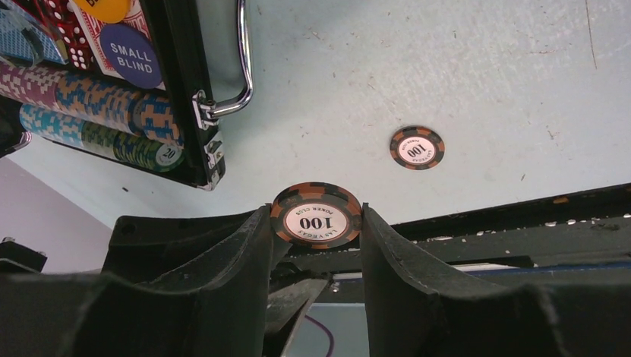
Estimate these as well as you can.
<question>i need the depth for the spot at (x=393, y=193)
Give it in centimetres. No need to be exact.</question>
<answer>It's roughly 29 cm from the lens.</answer>
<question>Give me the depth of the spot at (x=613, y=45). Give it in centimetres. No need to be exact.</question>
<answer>Close to 16 cm.</answer>
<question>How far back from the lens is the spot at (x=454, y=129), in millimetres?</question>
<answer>The depth is 224 mm.</answer>
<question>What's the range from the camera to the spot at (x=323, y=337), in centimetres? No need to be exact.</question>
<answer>Depth: 61 cm.</answer>
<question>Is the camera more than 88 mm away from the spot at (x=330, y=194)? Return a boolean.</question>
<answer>True</answer>
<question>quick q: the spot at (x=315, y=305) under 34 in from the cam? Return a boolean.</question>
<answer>True</answer>
